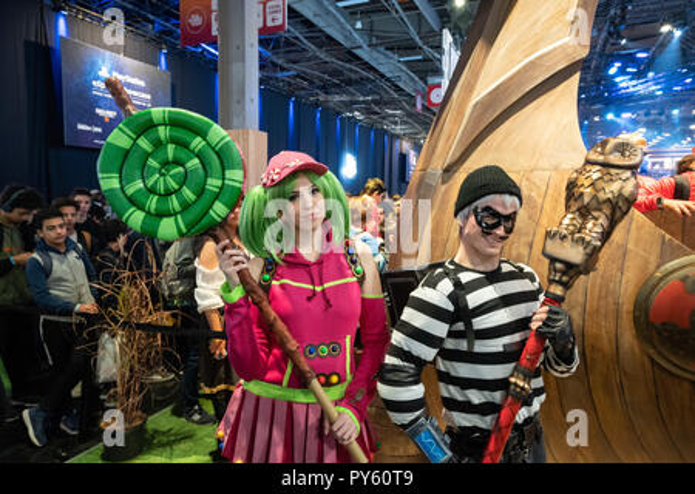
Q1. Determine whether the green spiral lollipop prop @ (170, 173) is narrower than 0.75 m. Write 1 for yes and 0 for no.
A1. 1

Q2. Could you work out the distance between the backpack @ (178, 272) and the black eye mask @ (493, 219)?
A2. 2.49 m

Q3. What does the man in striped shirt @ (478, 331) measure across?
A3. 0.49 m

Q4. Which of the two, the small pink hat @ (289, 167) or the backpack @ (178, 272), is further from the camera?
A4. the backpack

